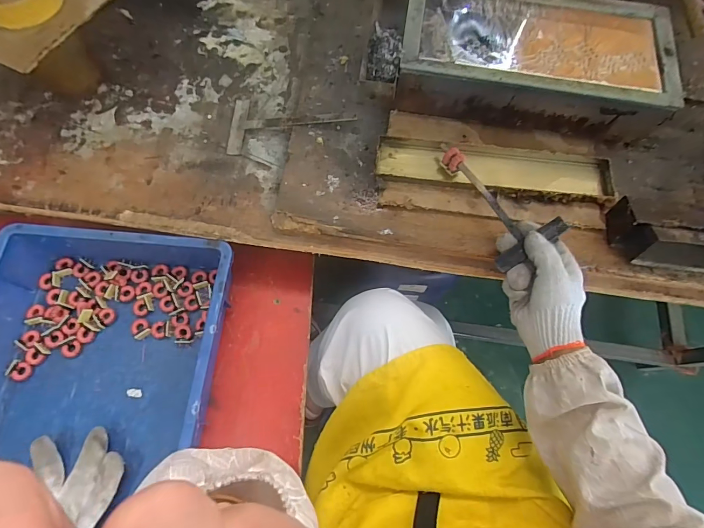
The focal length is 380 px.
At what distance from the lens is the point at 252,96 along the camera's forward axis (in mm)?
566

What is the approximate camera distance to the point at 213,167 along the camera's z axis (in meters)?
0.520

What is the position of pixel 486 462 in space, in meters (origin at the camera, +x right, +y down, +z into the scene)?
(0.147, 0.217, 0.420)

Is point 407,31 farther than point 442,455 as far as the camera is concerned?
Yes

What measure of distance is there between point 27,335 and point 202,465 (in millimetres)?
469

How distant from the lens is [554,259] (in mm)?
407

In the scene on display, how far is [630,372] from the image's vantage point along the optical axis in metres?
1.207

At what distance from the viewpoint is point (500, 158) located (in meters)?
0.519

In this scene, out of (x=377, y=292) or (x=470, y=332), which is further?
(x=470, y=332)

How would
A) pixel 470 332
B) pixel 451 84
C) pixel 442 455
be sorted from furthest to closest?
pixel 470 332, pixel 451 84, pixel 442 455

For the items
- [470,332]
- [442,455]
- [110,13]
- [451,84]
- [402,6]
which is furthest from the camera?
[470,332]

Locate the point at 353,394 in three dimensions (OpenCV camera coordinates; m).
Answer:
(0.002, 0.154, 0.457)

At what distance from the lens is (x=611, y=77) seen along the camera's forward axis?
0.462 metres

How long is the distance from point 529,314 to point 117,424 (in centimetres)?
50.6

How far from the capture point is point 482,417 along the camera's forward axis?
43.6 cm

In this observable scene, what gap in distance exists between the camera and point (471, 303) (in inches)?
46.92

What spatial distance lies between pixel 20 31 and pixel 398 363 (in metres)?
0.584

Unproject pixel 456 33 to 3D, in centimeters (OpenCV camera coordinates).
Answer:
(12.9, -28.6, 47.7)

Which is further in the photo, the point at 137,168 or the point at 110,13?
the point at 110,13

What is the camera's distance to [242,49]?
1.966ft

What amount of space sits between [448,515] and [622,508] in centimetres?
16.1

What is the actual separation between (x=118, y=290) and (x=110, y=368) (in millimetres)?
104

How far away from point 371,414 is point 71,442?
0.367 metres
